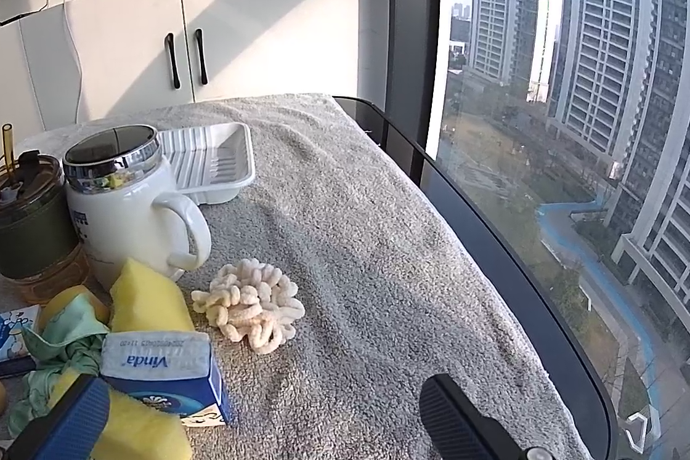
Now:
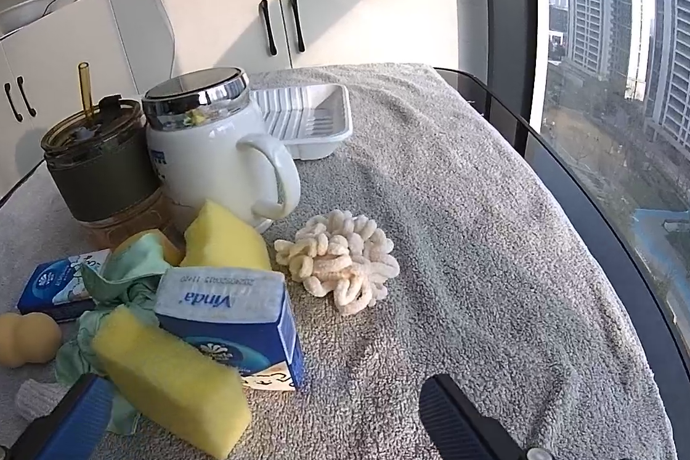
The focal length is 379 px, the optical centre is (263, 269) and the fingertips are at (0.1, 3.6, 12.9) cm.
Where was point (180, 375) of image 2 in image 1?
[131, 426]
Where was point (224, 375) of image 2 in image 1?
[168, 422]
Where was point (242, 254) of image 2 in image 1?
[166, 311]
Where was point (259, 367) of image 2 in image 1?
[194, 410]
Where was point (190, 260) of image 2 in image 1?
[122, 320]
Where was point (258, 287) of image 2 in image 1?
[188, 347]
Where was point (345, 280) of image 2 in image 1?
[258, 325]
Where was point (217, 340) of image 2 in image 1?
[157, 393]
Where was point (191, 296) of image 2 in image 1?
[133, 359]
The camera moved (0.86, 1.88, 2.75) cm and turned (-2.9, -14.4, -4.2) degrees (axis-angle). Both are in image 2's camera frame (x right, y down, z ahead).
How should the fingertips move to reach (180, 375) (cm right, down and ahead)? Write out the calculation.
Match in image 1: (131, 426)
Lens distortion: too large to triangulate
Depth ≈ 14.3 cm
Right of the camera ≈ -3.3 cm
Down from the camera ≈ 4.2 cm
From the fingertips = (right, down, depth) - fingertips = (-3.3, 4.2, 14.3) - (0.1, 3.6, 12.9) = (-3.4, 0.6, 1.4) cm
Between the fingers? maybe
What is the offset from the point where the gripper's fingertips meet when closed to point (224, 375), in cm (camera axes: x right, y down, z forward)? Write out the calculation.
Match in image 1: (168, 422)
Lens distortion: too large to triangulate
Depth ≈ 14.3 cm
Right of the camera = (x - centre x) · depth / focal length = (224 - 263) · 14.3 / 379 = -1.5 cm
Down from the camera = (y - centre y) · depth / focal length = (375 - 269) · 14.3 / 379 = 4.0 cm
From the fingertips = (right, down, depth) - fingertips = (-1.5, 4.0, 14.3) - (0.1, 3.6, 12.9) = (-1.6, 0.4, 1.4) cm
Between the fingers? maybe
